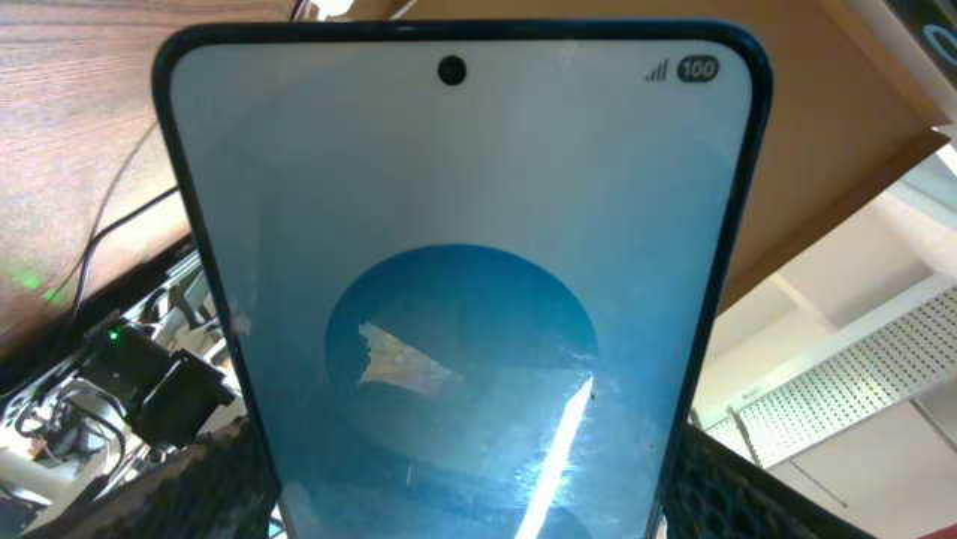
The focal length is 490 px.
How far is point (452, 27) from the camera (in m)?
0.06
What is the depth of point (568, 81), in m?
0.06
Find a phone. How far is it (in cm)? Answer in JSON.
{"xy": [464, 181], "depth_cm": 6.8}
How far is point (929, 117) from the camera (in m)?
0.72
